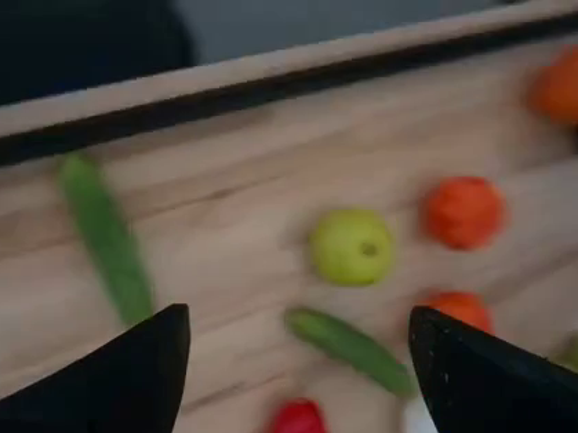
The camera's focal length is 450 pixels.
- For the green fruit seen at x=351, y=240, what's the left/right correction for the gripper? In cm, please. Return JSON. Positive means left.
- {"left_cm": -5.9}
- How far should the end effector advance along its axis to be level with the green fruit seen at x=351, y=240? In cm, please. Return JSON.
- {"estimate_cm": 25.3}
